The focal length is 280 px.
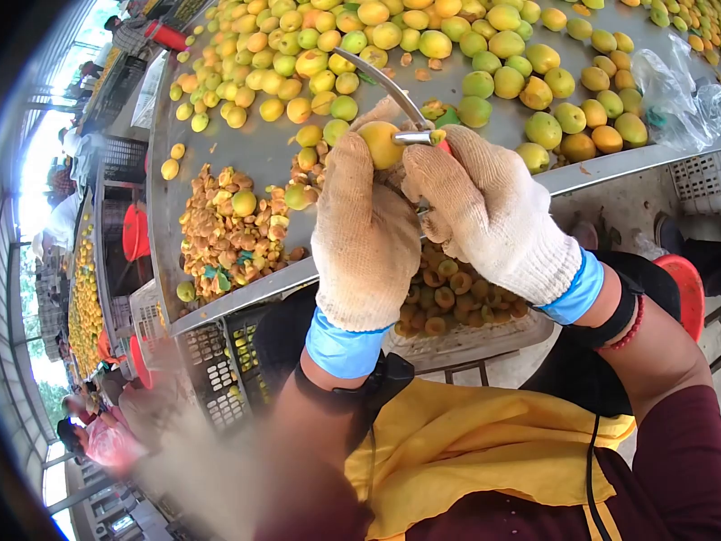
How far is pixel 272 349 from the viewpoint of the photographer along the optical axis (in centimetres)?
32.2

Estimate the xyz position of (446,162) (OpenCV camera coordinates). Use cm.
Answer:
(4.6, -6.0, 13.9)

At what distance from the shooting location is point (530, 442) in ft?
0.767

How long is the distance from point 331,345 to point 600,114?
39.8 cm

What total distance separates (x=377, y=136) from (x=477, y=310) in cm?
49.7

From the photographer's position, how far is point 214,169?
1.668 feet

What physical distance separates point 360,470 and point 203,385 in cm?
83.3

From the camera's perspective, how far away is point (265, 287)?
0.375m

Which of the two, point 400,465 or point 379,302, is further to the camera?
point 400,465

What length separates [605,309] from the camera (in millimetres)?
135

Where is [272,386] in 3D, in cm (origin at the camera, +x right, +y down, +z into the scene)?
(-11.5, 14.4, 31.8)

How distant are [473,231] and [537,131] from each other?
218 millimetres

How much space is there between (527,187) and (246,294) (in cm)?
37.7

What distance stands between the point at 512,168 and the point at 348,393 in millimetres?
228

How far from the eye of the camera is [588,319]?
14.5 cm

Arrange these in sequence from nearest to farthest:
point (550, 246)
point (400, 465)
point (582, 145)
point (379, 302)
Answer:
point (550, 246) < point (379, 302) < point (582, 145) < point (400, 465)

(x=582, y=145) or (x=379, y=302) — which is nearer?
(x=379, y=302)

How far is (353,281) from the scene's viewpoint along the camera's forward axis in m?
0.179

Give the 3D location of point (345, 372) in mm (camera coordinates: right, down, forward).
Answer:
(-14, 83, 216)

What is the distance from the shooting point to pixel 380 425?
1.083ft

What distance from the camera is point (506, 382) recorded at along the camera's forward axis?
685mm

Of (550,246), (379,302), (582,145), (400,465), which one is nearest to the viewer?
(550,246)
